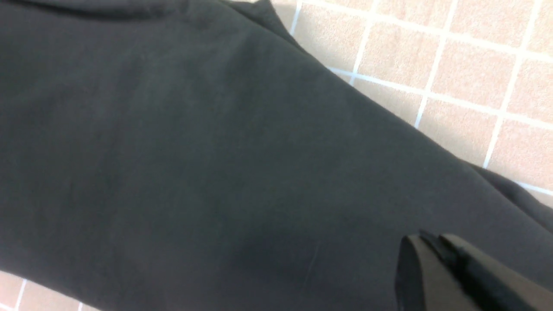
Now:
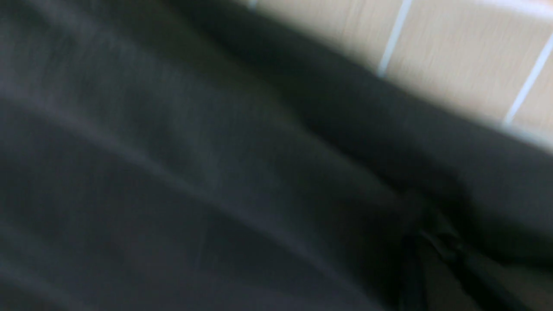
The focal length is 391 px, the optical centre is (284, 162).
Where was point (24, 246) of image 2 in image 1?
[189, 242]
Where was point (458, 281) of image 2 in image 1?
on the gripper
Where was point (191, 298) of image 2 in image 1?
[293, 280]
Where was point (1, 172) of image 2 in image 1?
[189, 192]
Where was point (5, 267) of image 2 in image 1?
[171, 258]
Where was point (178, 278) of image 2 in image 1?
[286, 264]
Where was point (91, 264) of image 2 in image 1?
[230, 255]
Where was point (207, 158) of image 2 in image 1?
[315, 182]
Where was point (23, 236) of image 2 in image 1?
[191, 235]
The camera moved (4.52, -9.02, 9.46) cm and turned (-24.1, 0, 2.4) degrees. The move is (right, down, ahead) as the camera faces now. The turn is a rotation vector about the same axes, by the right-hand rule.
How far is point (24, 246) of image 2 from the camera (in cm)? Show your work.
Match in image 1: (189, 242)
Lens distortion: small
With the camera's turn undone = (189, 242) rotated by (24.1, 0, -2.4) degrees = (189, 79)
Disparity in y = 79 - 246 = -167 px
Pixels from centre = 79 - 162 = -83 px
Depth = (focal length * move down - pixels from centre * move ahead) / disparity = (391 * (-9.02) - (-83) * 9.46) / (-167) = (-3526.82 - (-785.18)) / (-167) = -2741.64 / (-167) = 16.4 cm
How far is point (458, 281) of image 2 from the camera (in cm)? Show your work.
Match in image 1: it moves with the camera, so can't triangulate
Depth ~ 8.9 cm
